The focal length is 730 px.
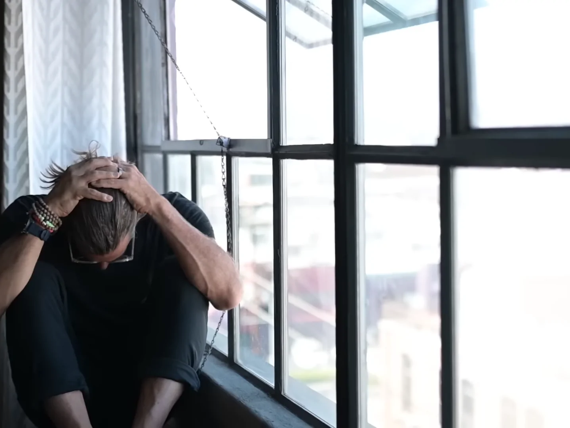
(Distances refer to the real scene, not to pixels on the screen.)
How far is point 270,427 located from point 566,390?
32.9 inches

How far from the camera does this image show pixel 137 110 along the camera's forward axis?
277 centimetres

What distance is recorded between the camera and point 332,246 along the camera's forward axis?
5.33ft

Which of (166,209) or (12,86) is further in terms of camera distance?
(12,86)

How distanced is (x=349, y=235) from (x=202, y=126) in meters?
1.00

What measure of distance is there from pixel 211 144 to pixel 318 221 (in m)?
0.60

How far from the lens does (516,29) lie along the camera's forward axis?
1.07 metres

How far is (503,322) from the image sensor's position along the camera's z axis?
3.67ft

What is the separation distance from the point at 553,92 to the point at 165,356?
99cm

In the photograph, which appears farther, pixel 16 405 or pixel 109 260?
pixel 16 405

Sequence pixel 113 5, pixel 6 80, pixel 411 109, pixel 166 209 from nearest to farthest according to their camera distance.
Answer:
1. pixel 411 109
2. pixel 166 209
3. pixel 6 80
4. pixel 113 5

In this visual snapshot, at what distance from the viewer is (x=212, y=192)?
7.47 feet

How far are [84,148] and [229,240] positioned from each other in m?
0.71

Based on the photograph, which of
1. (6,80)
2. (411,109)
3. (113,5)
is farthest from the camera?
(113,5)

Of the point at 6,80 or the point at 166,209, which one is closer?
the point at 166,209

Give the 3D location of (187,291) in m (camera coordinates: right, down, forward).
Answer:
(-0.22, 0.18, 1.68)

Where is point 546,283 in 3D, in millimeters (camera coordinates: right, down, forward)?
(369, 99, 1036)

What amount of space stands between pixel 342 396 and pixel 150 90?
5.25ft

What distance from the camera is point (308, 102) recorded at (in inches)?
66.4

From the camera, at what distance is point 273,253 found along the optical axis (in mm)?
1843

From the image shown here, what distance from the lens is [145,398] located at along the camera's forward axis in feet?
5.18

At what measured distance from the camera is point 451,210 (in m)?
1.19

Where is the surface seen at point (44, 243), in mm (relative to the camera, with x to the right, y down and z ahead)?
(-568, 69, 1737)
